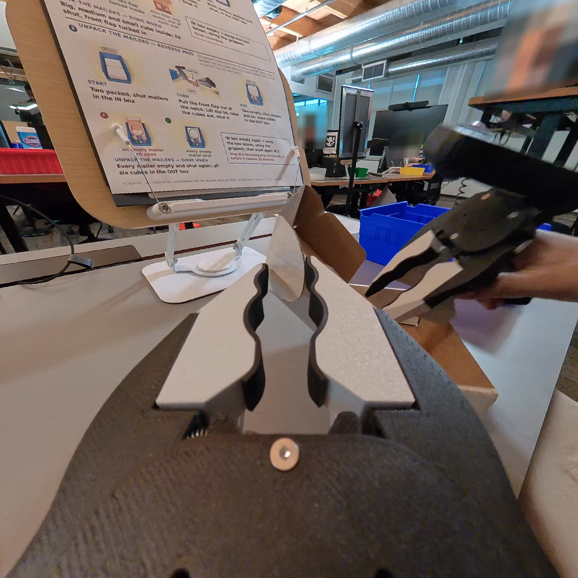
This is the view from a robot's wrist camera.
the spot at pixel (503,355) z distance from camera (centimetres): 29.1
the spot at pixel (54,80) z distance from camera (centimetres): 23.7
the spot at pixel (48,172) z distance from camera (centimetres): 127.7
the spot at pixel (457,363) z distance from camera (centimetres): 23.0
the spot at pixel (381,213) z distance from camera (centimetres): 56.8
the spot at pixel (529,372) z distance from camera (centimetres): 26.9
